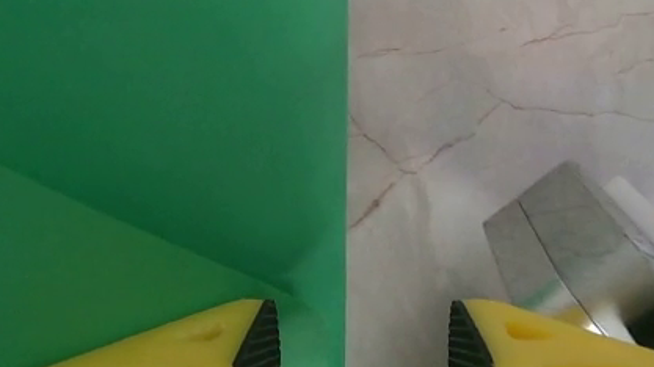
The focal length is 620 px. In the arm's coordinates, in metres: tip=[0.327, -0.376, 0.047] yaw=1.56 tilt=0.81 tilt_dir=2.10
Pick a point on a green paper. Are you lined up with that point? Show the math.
Green paper: pixel (152, 76)
Going straight down, the gripper lands at: (276, 288)
Offset right in the picture ≈ -0.021 m
Offset up in the picture ≈ 0.039 m
Picture right, in the arm's axes = (cos(yaw), sin(yaw)) = (cos(1.56), sin(1.56)) = (0.011, 1.000)
Picture up, in the arm's axes = (-sin(yaw), cos(yaw)) = (-1.000, 0.011)
Move = offset right · picture right + offset up · picture up = -0.021 · (0.011, 1.000) + 0.039 · (-1.000, 0.011) = (-0.039, -0.021) m
Target = tip + move = (0.327, -0.376) + (-0.039, -0.021) = (0.288, -0.397) m
Distance to move = √((-0.039)² + (-0.021)²) = 0.044 m
Lined up (within 0.02 m)? 0.044 ≥ 0.02, so no
